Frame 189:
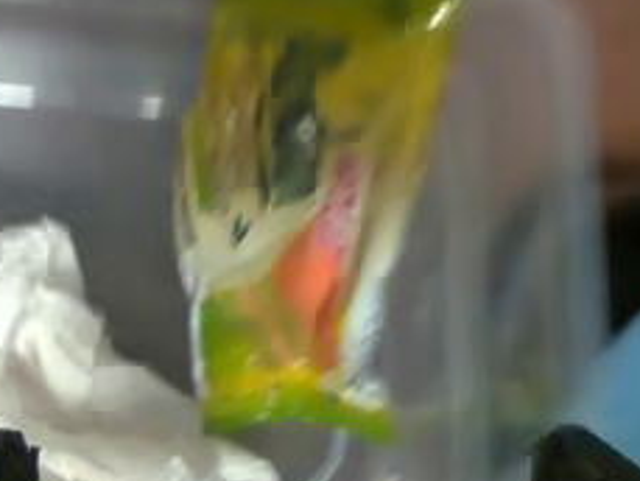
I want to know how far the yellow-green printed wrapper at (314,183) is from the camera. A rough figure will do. 189 mm.
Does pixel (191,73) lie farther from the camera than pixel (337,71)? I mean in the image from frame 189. Yes.
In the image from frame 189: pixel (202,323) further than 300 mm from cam No.
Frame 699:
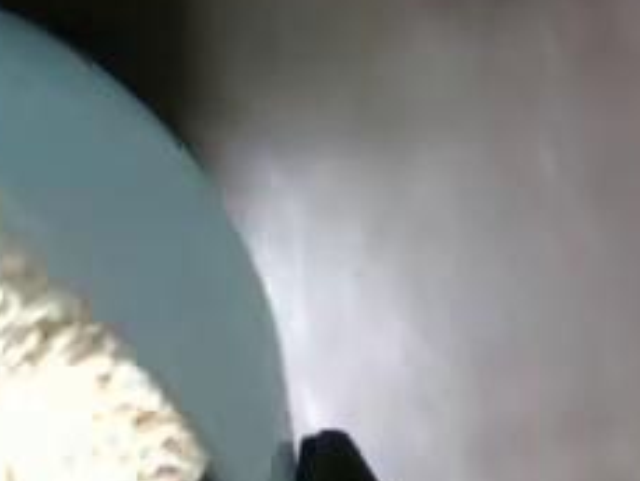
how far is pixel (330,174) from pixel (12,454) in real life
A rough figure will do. 58 mm.
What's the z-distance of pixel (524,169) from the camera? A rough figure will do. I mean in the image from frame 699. 140 mm.
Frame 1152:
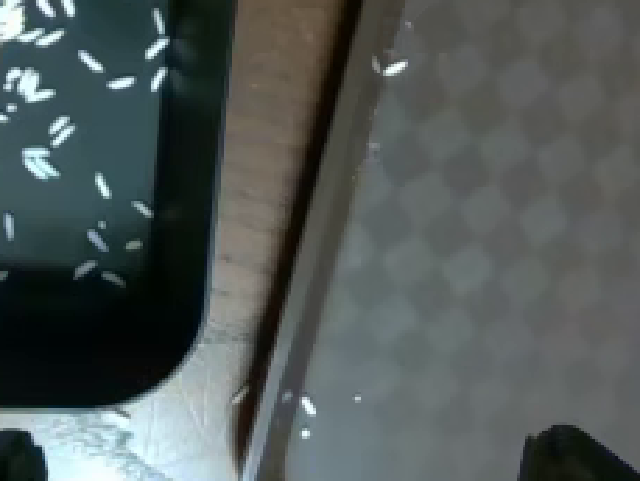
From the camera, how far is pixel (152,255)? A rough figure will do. 230 mm.
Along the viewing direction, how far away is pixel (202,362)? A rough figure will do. 244 mm.
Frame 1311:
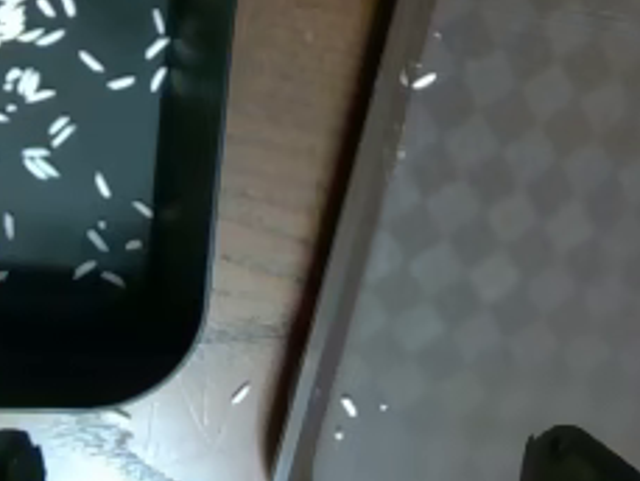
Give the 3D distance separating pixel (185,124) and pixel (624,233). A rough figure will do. 129 mm.
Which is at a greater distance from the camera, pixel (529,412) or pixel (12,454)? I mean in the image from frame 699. Pixel (529,412).
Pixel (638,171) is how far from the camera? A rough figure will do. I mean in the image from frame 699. 144 mm.
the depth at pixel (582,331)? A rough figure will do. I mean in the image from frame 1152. 269 mm.
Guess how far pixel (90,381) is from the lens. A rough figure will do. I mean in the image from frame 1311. 206 mm.
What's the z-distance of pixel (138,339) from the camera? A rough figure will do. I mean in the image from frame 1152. 224 mm.
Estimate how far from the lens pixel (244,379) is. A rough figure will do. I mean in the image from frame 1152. 249 mm.
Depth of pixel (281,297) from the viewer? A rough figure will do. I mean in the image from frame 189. 209 mm.
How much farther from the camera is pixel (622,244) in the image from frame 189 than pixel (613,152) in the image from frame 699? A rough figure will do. 150 mm.
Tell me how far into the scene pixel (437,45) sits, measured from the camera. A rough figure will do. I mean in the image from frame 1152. 231 mm.
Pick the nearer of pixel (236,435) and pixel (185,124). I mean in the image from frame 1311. Pixel (185,124).
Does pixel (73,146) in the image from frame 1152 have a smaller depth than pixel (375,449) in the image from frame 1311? Yes.
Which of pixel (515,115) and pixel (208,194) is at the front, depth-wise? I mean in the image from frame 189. Pixel (208,194).
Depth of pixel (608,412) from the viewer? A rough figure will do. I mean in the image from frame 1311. 280 mm.
